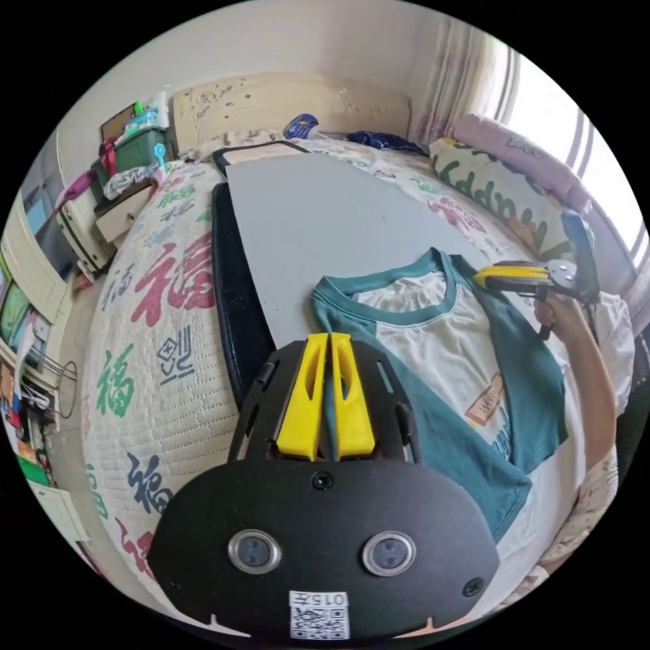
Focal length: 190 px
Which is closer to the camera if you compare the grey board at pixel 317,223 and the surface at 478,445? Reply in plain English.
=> Should be the surface at 478,445.
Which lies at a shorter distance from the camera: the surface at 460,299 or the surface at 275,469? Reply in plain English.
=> The surface at 275,469, it seems.
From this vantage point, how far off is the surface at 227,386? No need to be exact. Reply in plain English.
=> 20 cm from the camera.
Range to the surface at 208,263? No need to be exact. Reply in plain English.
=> That's 30 cm.
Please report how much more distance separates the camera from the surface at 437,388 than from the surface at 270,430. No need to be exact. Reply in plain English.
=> By about 14 cm.
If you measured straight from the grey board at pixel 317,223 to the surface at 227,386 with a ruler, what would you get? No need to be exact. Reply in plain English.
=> Somewhere around 34 cm.
